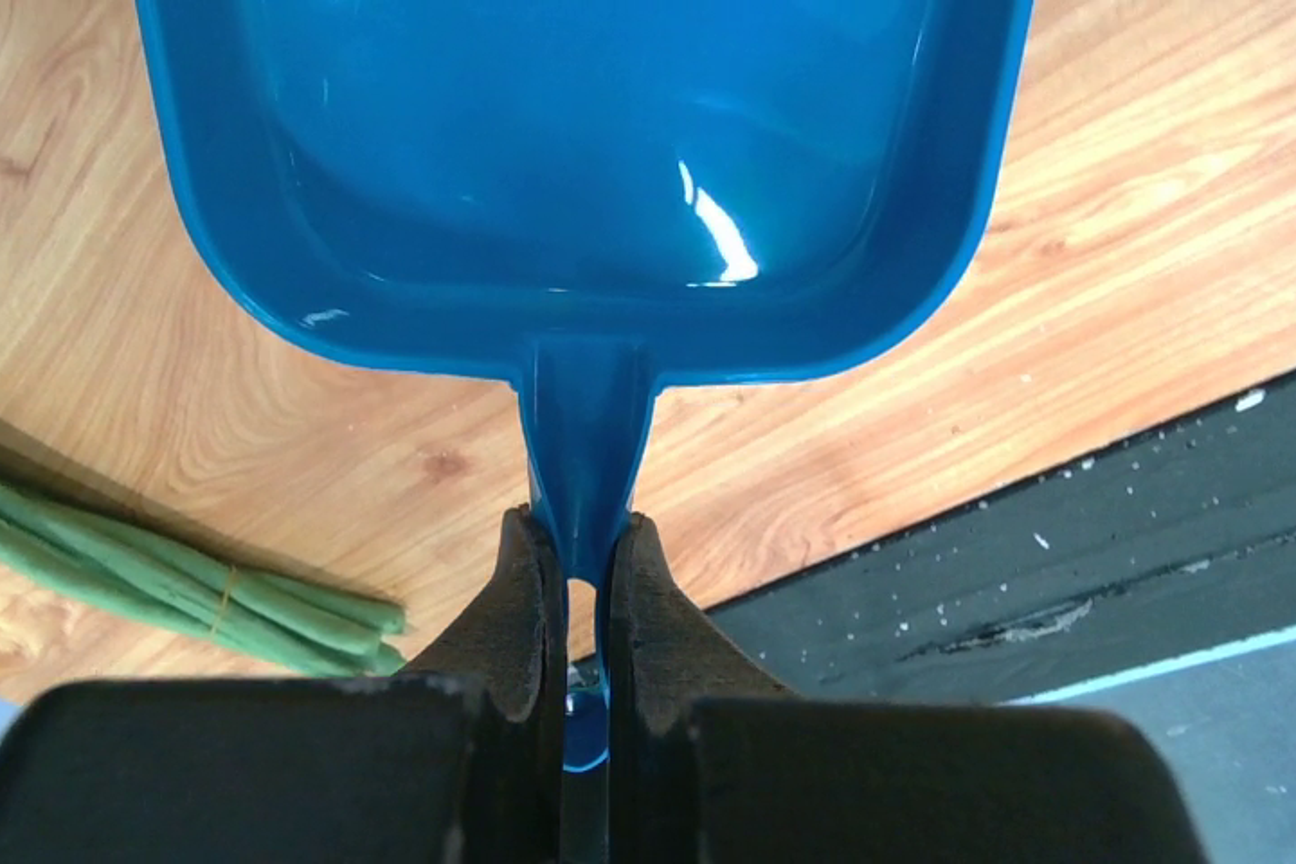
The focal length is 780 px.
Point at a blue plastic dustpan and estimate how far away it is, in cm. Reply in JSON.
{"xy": [593, 202], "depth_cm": 12.7}
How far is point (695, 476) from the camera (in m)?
0.254
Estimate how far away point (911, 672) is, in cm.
31.3
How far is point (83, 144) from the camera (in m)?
0.192
